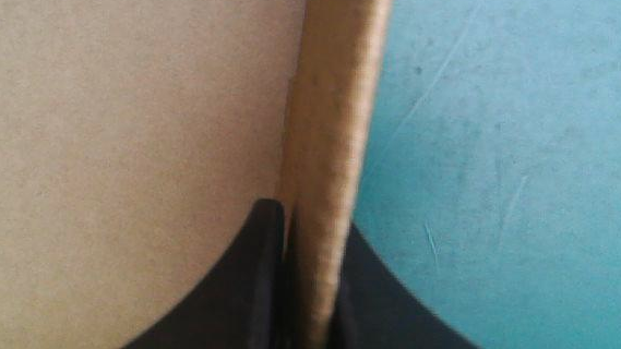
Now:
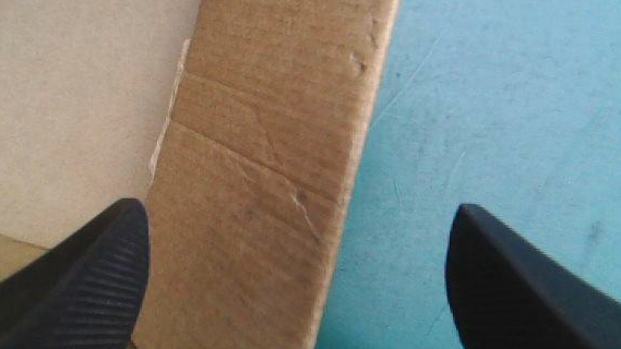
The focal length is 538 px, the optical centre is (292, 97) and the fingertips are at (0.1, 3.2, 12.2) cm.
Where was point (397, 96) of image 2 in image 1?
[420, 102]
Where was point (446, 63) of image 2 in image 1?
[491, 46]
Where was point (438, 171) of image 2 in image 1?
[488, 207]
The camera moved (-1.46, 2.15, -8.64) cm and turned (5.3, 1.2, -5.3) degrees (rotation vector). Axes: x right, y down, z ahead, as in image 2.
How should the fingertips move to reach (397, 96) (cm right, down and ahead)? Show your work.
Same point in image 1: (420, 102)
Lens distortion: small
Corrected for the turn = (420, 102) rotated by (-5.3, -1.2, 5.3) degrees = (406, 163)
Disparity in y = 163 - 96 = 67 px
Pixels from centre = 163 - 97 = 66 px
Depth = (focal length * move down - pixels from centre * move ahead) / disparity = (538 * 2.15 - 66 * (-8.64)) / 67 = (1156.7 - (-570.24)) / 67 = 1726.94 / 67 = 25.8 cm
Right of the camera = (x - centre x) * depth / focal length = (397 - 292) * 25.8 / 538 = 5.0 cm
Down from the camera = (y - centre y) * depth / focal length = (96 - 97) * 25.8 / 538 = 0.0 cm
From the fingertips = (right, down, depth) - fingertips = (5.0, 0.0, 25.8) - (0.1, 3.2, 12.2) = (4.9, -3.2, 13.6) cm
Between the fingers? no
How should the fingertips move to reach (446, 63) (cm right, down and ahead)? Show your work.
Same point in image 1: (491, 46)
Lens distortion: small
Corrected for the turn = (491, 46) rotated by (-5.3, -1.2, 5.3) degrees = (479, 114)
Disparity in y = 114 - 63 = 51 px
Pixels from centre = 114 - 97 = 17 px
Depth = (focal length * move down - pixels from centre * move ahead) / disparity = (538 * 2.15 - 17 * (-8.64)) / 51 = (1156.7 - (-146.88)) / 51 = 1303.58 / 51 = 25.6 cm
Right of the camera = (x - centre x) * depth / focal length = (446 - 292) * 25.6 / 538 = 7.3 cm
Down from the camera = (y - centre y) * depth / focal length = (63 - 97) * 25.6 / 538 = -1.6 cm
From the fingertips = (right, down, depth) - fingertips = (7.3, -1.6, 25.6) - (0.1, 3.2, 12.2) = (7.2, -4.8, 13.4) cm
Between the fingers? no
